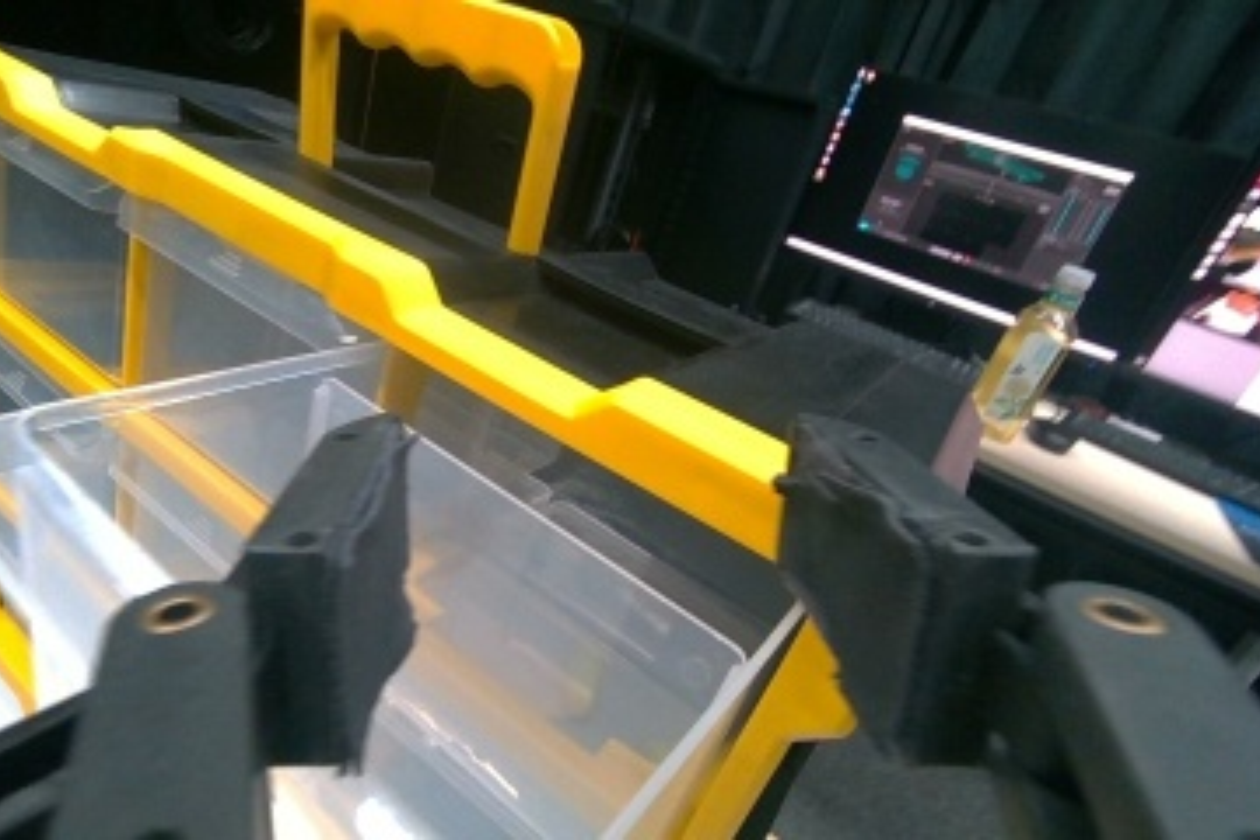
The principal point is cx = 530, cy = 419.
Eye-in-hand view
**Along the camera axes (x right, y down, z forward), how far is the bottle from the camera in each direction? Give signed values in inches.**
25.9, -3.3, 39.2

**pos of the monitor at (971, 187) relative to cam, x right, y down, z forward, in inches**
30.8, -16.3, 52.9

